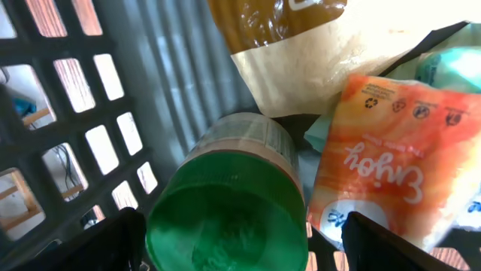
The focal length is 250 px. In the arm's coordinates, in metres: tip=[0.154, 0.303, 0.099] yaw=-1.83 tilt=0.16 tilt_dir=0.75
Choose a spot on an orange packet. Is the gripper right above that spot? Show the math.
Orange packet: at (400, 170)
Going straight down, the gripper lands at: (239, 222)
Error right in the picture ≈ 0.057 m
Error up in the picture ≈ 0.023 m
Picture right, in the arm's axes = (cos(yaw), sin(yaw)) = (cos(-1.83), sin(-1.83)) = (-0.256, -0.967)
Picture up, in the arm's axes = (-sin(yaw), cos(yaw)) = (0.967, -0.256)
Move = error right × picture right + error up × picture up = 0.057 × (-0.256, -0.967) + 0.023 × (0.967, -0.256) = (0.008, -0.061) m
New position = tip + move = (0.154, 0.303) + (0.008, -0.061) = (0.162, 0.242) m
Length of the move = √(0.008² + (-0.061)²) = 0.062 m
Lined up (within 0.02 m)? 0.062 ≥ 0.02, so no
